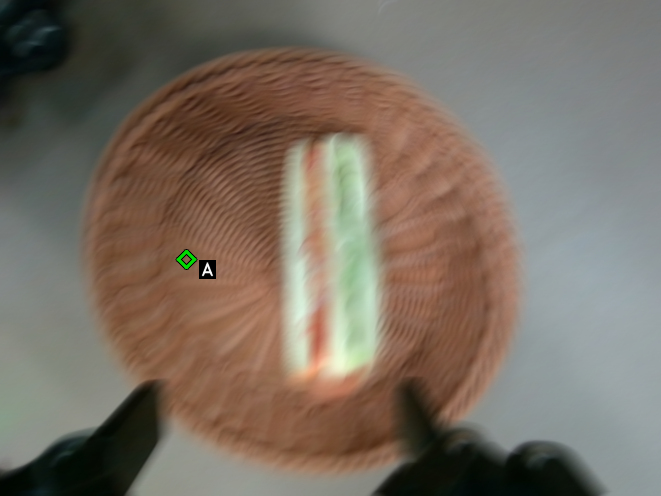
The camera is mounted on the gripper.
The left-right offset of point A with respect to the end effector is 101 millimeters to the left.
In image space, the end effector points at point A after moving up.
